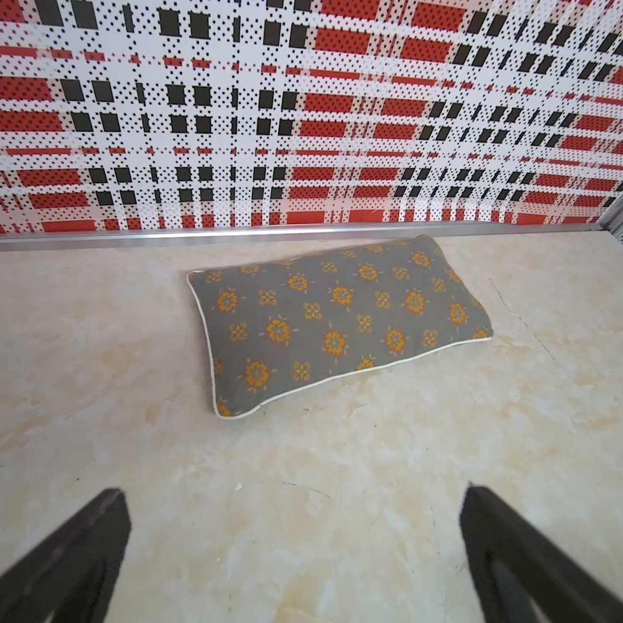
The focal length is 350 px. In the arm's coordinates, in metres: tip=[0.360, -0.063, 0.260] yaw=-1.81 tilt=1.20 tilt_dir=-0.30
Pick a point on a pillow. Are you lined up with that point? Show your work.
Pillow: pixel (320, 316)
Going straight down, the gripper lands at: (247, 595)
Offset right in the image ≈ 0.058 m
Offset up in the image ≈ 0.224 m
Image right, in the arm's axes = (cos(yaw), sin(yaw)) = (cos(-1.81), sin(-1.81)) = (-0.237, -0.972)
Image up, in the arm's axes = (-sin(yaw), cos(yaw)) = (0.972, -0.237)
Move = offset right × image right + offset up × image up = 0.058 × (-0.237, -0.972) + 0.224 × (0.972, -0.237) = (0.204, -0.109) m
New position = tip + move = (0.360, -0.063) + (0.204, -0.109) = (0.564, -0.172) m
Length of the move = √(0.204² + (-0.109)²) = 0.231 m
Lined up (within 0.02 m)? 0.231 ≥ 0.02, so no
